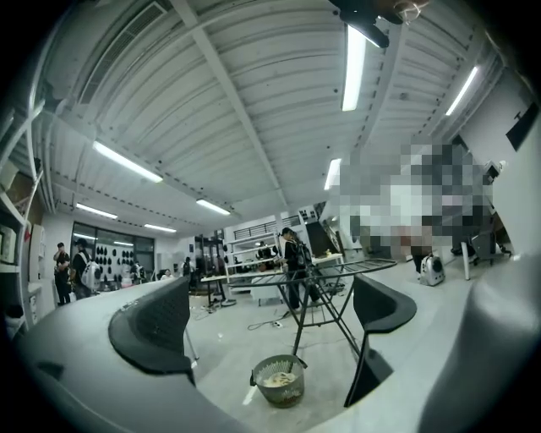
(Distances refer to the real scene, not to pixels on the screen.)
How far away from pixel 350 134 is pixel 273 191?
2391mm

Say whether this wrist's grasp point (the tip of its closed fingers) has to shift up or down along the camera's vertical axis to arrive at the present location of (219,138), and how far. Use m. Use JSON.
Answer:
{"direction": "up", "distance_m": 1.237}

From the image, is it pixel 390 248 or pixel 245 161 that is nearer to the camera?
pixel 245 161

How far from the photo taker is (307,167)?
2868mm

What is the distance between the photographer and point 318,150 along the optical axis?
7.703ft

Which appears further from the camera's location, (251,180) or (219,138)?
(251,180)

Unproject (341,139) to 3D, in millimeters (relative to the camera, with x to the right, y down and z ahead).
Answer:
(1304, -1487, 2132)

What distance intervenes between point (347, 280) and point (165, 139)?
4.73m

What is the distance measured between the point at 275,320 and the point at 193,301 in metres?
3.16

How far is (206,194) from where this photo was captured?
301.2cm

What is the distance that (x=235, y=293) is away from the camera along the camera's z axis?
154.76 inches

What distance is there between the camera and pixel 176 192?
259.3 cm

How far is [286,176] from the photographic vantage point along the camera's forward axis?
3.06 m

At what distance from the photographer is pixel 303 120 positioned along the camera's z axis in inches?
65.86

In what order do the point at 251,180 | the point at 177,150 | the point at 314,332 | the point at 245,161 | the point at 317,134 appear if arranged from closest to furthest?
the point at 314,332, the point at 177,150, the point at 317,134, the point at 245,161, the point at 251,180

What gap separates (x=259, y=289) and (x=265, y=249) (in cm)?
158.5

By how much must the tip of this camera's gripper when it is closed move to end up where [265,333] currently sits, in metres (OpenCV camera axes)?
(-0.142, 1.615, 1.316)

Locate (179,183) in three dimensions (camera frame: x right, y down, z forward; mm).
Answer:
(-2036, -695, 2315)

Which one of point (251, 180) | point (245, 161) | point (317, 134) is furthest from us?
point (251, 180)

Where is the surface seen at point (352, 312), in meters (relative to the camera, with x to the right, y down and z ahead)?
(1.123, 1.405, 1.422)

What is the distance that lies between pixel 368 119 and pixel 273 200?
3.35 meters

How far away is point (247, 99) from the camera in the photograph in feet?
4.06

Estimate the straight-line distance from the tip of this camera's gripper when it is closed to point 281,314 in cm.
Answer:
257.1

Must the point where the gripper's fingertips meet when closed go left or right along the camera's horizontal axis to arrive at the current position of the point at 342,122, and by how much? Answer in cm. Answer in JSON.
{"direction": "right", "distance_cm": 113.1}

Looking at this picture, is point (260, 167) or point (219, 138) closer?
point (219, 138)

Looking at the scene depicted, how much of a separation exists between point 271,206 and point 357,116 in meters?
3.72

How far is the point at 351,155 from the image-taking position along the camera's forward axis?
8.530 ft
